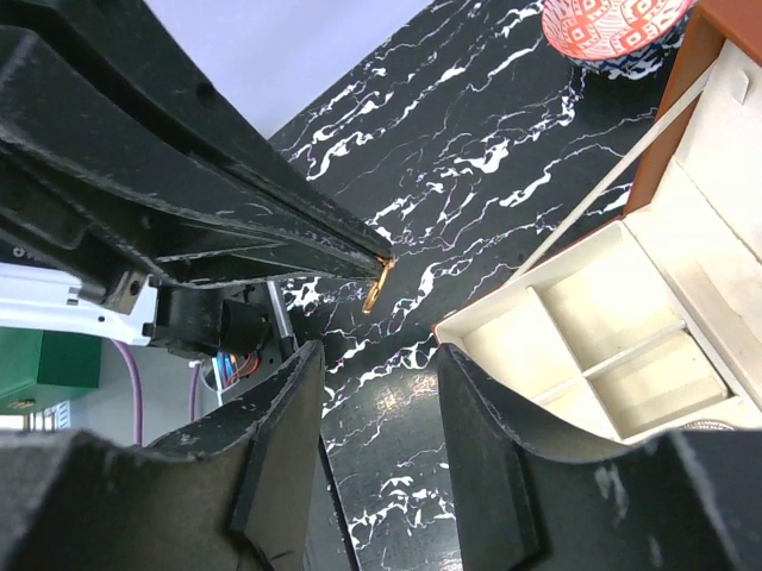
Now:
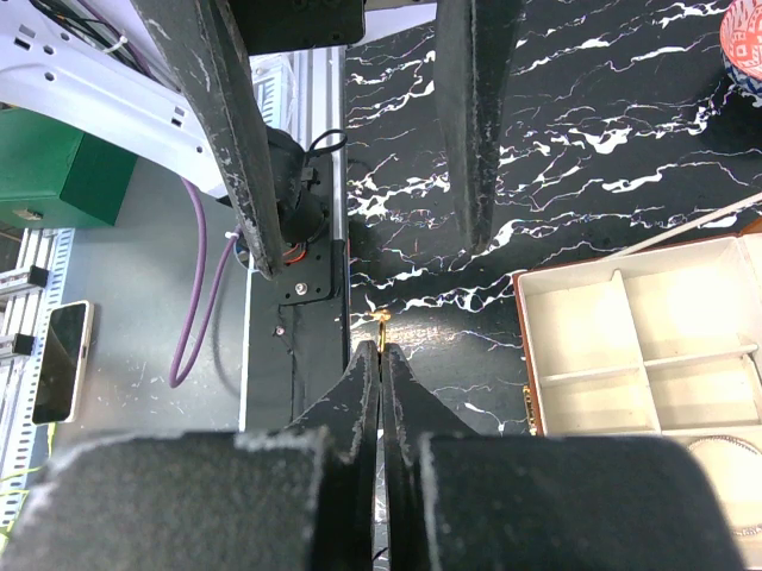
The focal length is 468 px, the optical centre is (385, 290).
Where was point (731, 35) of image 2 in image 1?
[560, 25]
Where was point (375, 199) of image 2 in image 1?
[306, 287]
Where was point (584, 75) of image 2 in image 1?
[451, 105]
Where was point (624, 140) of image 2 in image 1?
[506, 153]
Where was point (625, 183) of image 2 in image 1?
[520, 194]
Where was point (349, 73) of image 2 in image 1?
hidden
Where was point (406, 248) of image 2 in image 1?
[345, 325]
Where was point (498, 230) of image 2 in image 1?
[419, 281]
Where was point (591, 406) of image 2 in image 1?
hidden
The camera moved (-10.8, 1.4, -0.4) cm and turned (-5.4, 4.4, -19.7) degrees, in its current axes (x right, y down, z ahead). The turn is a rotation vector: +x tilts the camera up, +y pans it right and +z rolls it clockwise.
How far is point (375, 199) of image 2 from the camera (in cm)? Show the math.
Same point in image 1: (306, 287)
Lens distortion: small
Without the rotation = (306, 287) rotated by (5.4, -4.4, 19.7) degrees = (282, 210)
Shift in x = 282 - 375 = -93 px
Pixels from centre = 282 - 385 = -103 px
Depth = (focal length * move right - pixels from centre * move ahead) / shift = (468 * (-10.8) - (-103) * (-0.4)) / (-93) = (-5054.4 - 41.2) / (-93) = -5095.6 / (-93) = 54.8 cm
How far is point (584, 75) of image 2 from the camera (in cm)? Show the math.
Same point in image 1: (451, 105)
Lens distortion: small
Without the rotation = (451, 105) rotated by (5.4, -4.4, 19.7) degrees = (485, 84)
Shift in x = 485 - 584 = -99 px
Pixels from centre = 485 - 385 = 100 px
Depth = (focal length * move right - pixels from centre * move ahead) / shift = (468 * (-10.8) - 100 * (-0.4)) / (-99) = (-5054.4 - (-40)) / (-99) = -5014.4 / (-99) = 50.7 cm
